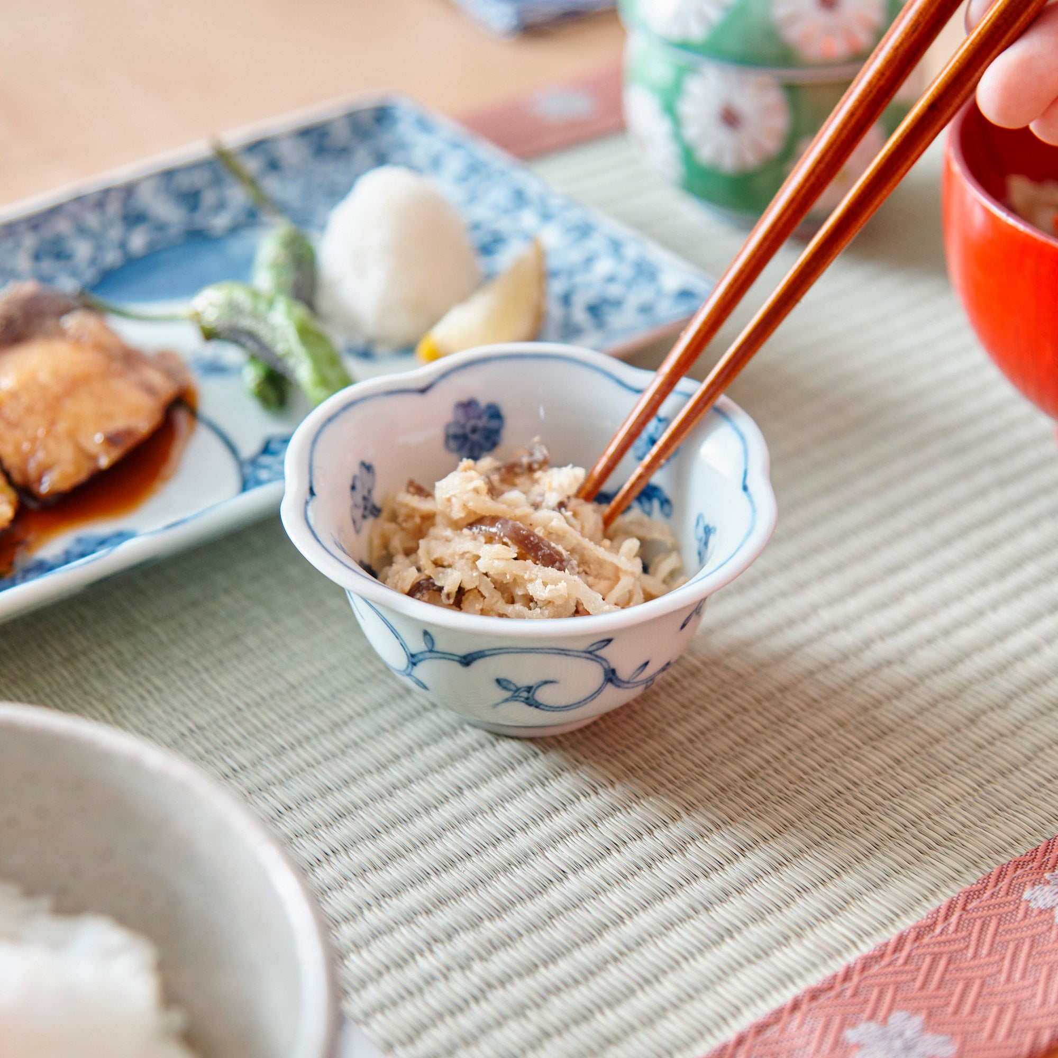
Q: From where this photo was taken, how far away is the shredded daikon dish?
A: 12.6 in
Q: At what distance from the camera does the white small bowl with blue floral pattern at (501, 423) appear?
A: 13.9 in
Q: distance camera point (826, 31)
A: 16.9 in
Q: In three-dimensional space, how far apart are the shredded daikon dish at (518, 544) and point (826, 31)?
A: 7.4 in
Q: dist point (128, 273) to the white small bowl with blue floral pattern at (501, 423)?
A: 6.0 in
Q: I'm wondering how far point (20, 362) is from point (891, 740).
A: 8.6 in
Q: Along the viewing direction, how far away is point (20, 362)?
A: 15.4 in
